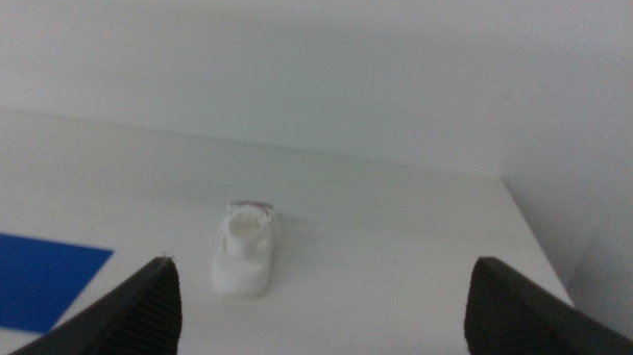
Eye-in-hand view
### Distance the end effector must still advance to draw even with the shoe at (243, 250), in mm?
~227 millimetres

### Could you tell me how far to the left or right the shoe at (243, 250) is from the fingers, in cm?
5.0 centimetres left

